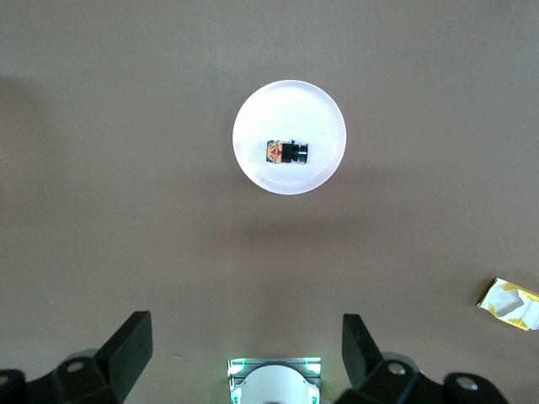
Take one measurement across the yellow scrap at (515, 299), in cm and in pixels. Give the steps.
True span ≈ 7.4 cm
Opposite edges: (505, 322), (521, 287)
Span in the image = sqrt((521 - 505)^2 + (322 - 287)^2) = 38 px
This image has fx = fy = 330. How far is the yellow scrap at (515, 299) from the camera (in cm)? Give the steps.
Depth = focal length * true span / span in the image = 330 * 7.4 / 38 = 64.3 cm
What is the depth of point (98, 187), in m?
0.578
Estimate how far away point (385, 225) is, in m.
0.585
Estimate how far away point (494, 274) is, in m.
0.607
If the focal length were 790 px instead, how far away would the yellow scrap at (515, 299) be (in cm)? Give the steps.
Depth = focal length * true span / span in the image = 790 * 7.4 / 38 = 153.8 cm
